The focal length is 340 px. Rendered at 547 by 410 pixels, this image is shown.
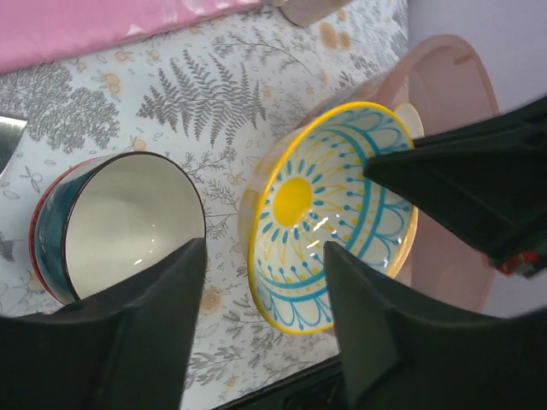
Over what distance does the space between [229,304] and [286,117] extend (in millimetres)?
240

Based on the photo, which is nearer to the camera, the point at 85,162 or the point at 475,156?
the point at 475,156

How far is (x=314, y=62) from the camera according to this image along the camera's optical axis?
18.40 inches

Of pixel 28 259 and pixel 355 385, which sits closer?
pixel 355 385

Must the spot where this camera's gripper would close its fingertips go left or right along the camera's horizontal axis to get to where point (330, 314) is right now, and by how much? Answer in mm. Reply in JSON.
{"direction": "right", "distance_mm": 36}

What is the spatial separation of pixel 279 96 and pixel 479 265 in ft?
1.247

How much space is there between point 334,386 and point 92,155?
1.402 ft

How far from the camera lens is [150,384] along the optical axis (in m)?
0.080

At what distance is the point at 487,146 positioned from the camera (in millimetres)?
156

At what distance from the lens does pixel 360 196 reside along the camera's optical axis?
0.210 meters

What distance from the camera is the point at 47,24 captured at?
248 millimetres

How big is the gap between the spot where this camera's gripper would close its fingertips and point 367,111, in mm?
82

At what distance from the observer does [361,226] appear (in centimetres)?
21.2

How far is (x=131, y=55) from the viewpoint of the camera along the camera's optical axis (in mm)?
303

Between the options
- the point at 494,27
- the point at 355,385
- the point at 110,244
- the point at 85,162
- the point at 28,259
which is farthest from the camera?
the point at 494,27

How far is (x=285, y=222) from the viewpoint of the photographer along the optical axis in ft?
0.670

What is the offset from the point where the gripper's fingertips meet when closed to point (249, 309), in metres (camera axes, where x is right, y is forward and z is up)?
(-0.018, 0.236, -0.099)

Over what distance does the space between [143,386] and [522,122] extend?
18.6cm

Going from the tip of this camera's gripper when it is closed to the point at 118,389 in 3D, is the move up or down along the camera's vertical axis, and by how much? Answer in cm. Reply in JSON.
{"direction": "down", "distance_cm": 1.9}

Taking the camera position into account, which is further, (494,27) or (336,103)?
(494,27)

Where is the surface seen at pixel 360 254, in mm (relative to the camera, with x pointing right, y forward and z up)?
(58, 209, -29)

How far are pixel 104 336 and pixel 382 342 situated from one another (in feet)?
0.185

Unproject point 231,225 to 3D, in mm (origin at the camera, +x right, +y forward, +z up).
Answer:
(-39, 370, -19)

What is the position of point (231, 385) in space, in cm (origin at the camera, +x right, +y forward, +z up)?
(-3.9, 36.6, -19.5)

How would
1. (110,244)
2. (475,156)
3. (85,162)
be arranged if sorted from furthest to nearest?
(110,244)
(85,162)
(475,156)

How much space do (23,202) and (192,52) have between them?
0.693 feet

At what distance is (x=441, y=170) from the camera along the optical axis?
0.577 feet
